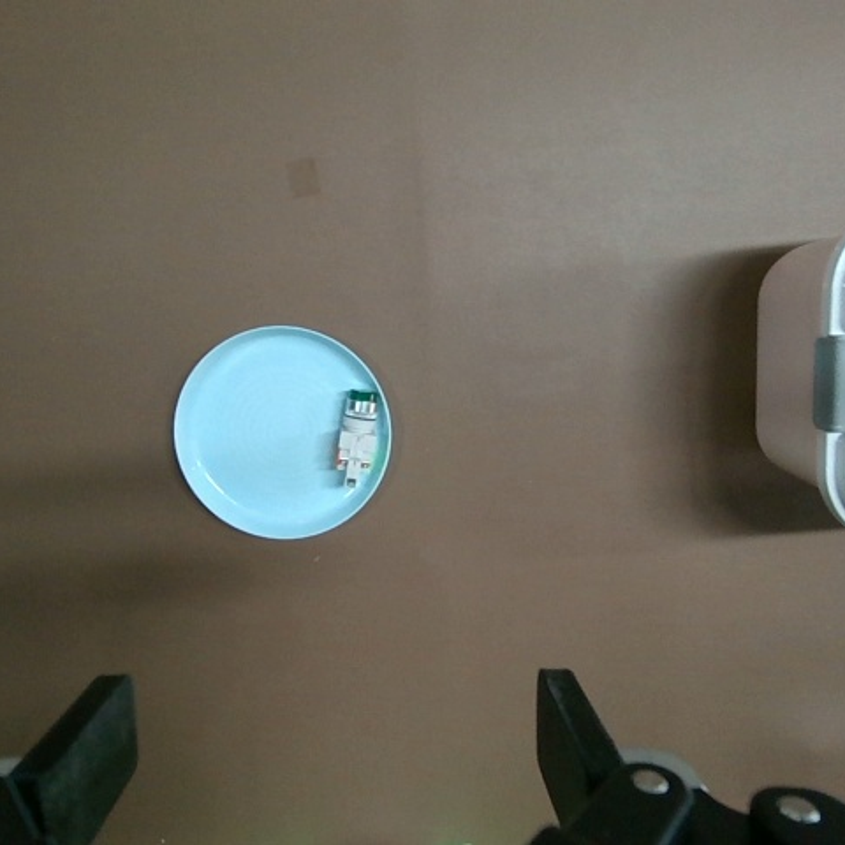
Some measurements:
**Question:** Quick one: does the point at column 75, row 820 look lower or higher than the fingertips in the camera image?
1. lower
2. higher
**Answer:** 1. lower

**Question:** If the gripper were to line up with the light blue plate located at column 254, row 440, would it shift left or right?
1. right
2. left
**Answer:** 2. left

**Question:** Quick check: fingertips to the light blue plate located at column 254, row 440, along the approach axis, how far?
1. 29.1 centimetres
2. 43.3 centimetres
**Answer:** 2. 43.3 centimetres

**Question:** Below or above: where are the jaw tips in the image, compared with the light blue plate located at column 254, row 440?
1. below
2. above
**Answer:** 1. below

